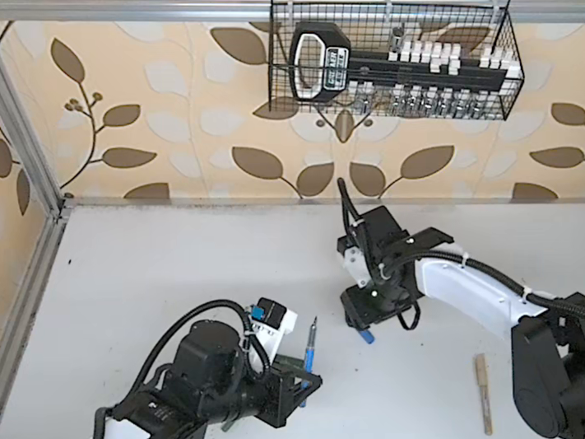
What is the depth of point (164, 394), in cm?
65.6
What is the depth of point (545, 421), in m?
0.594
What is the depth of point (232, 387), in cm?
66.1
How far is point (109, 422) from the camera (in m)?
0.590
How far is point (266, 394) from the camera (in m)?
0.721
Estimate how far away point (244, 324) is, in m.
0.720
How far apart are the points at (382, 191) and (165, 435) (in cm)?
78.9
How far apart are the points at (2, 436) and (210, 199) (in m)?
0.582
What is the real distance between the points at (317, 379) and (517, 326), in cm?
29.3
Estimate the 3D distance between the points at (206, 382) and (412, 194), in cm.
74.8
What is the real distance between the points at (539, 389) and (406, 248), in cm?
25.5
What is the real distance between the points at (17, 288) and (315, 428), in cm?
64.2
